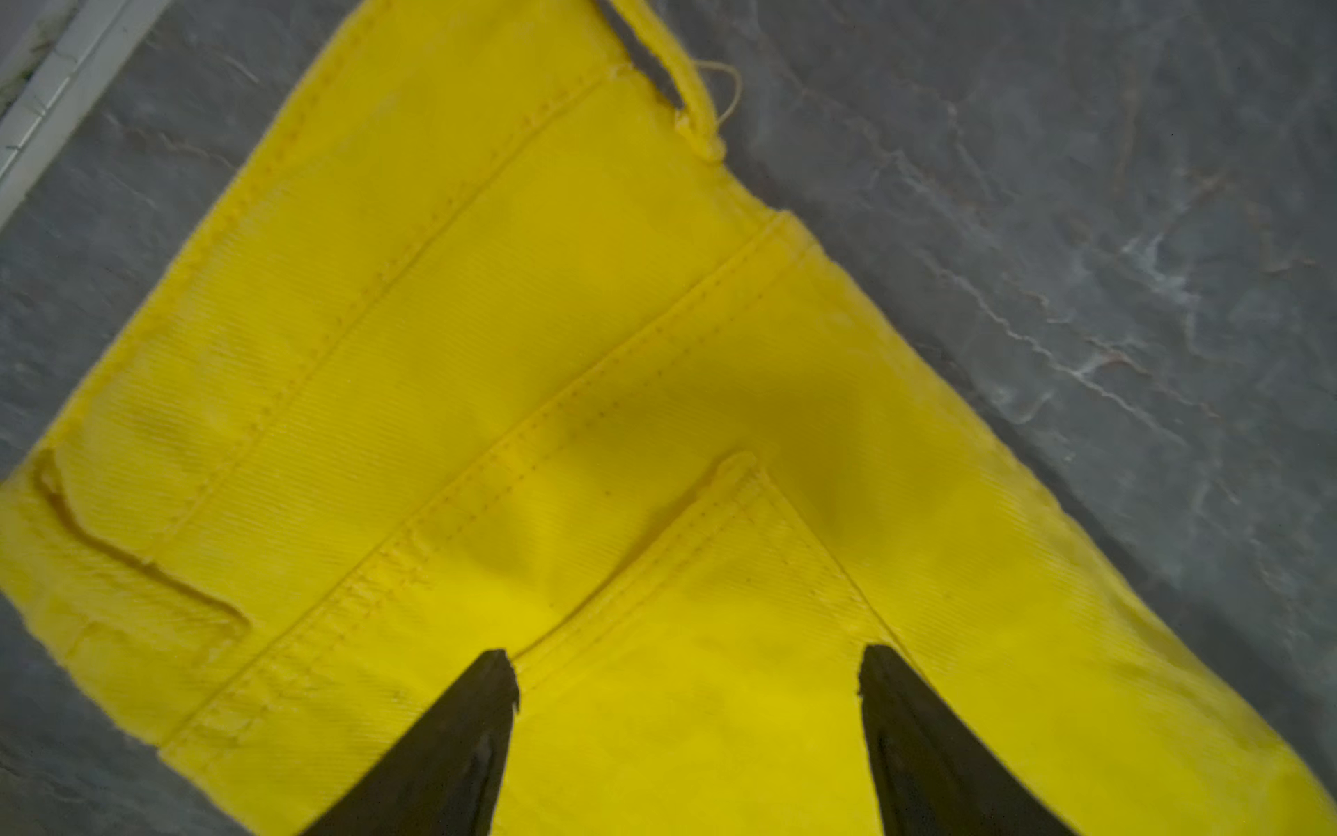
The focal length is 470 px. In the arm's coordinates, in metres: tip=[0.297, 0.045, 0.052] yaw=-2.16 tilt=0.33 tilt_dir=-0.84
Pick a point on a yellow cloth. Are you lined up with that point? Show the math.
Yellow cloth: at (494, 393)
Spot straight below the gripper: (663, 607)
Error right in the image ≈ -0.039 m
Error up in the image ≈ 0.052 m
Image right, in the arm's axes = (cos(yaw), sin(yaw)) = (cos(-2.16), sin(-2.16)) = (-0.556, -0.831)
Image up, in the arm's axes = (-sin(yaw), cos(yaw)) = (0.831, -0.556)
Move = error right × image right + error up × image up = -0.039 × (-0.556, -0.831) + 0.052 × (0.831, -0.556) = (0.065, 0.003) m
Target = tip + move = (0.297, 0.045) + (0.065, 0.003) = (0.362, 0.048) m
Length of the move = √(0.065² + 0.003²) = 0.065 m
Lined up (within 0.02 m)? 0.065 ≥ 0.02, so no
